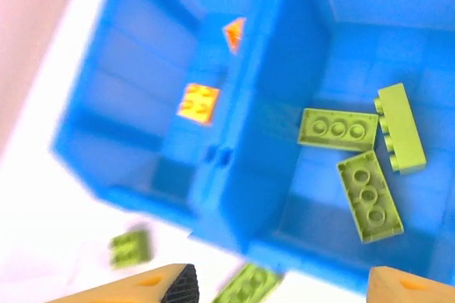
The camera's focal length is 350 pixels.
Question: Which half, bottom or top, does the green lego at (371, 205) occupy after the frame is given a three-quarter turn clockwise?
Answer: top

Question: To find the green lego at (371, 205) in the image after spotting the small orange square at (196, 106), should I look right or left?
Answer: right

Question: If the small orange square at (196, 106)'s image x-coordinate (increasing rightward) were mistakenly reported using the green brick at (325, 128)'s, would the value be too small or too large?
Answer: too large

